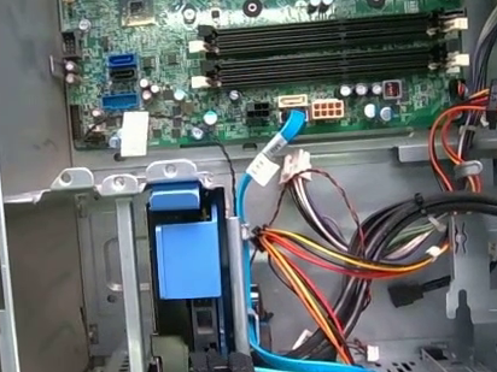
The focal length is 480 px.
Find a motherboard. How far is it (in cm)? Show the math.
Position in the image: (220, 13)
Edge pixels: (61, 22), (459, 2)
Size in pixels = √((459 − 61)² + (22 − 2)²) = 399 px
Actual size ≈ 24.8 cm
Depth = focal length × actual size / size in pixels = 480 × 24.8 / 399 = 29.8 cm
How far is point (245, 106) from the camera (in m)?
0.293
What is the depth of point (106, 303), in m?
0.327
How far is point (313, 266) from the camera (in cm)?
31.0
